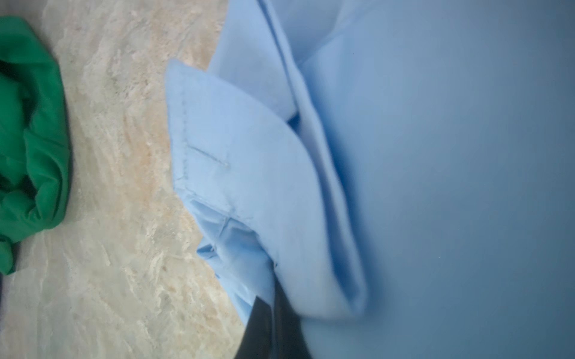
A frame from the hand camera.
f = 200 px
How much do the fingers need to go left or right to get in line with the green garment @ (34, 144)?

left 21 cm

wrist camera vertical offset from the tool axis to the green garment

up 3 cm

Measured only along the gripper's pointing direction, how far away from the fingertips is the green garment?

11 cm

